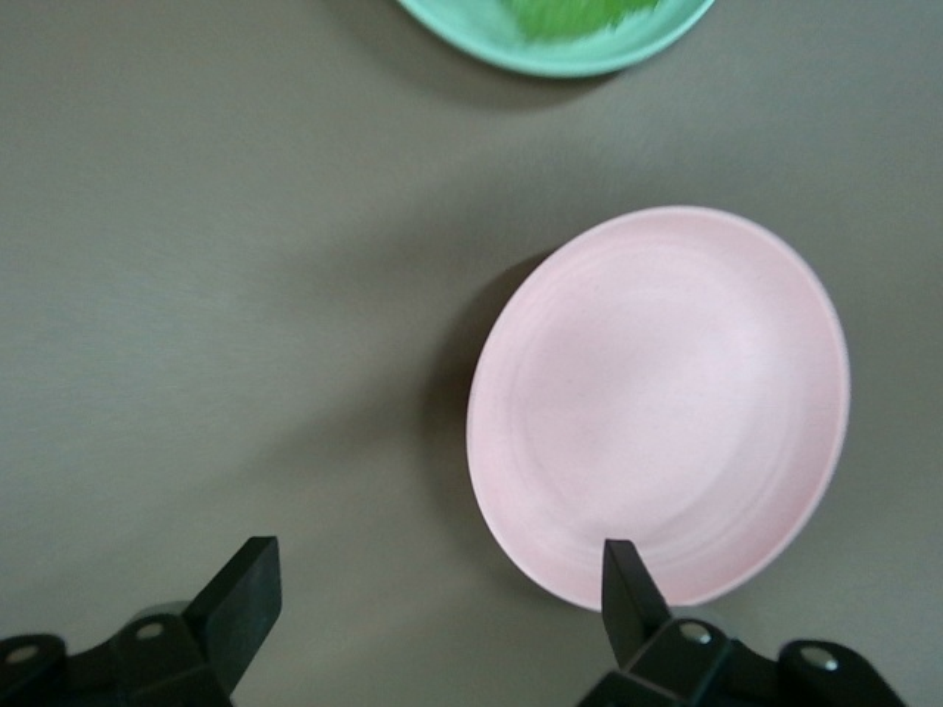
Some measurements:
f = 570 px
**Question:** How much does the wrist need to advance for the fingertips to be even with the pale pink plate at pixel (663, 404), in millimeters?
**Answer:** 137 mm

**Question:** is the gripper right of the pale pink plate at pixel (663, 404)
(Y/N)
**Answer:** N

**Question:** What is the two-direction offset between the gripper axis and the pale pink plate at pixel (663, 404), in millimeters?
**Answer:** 108 mm right, then 27 mm up

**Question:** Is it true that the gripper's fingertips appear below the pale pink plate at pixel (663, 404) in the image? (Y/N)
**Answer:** Y

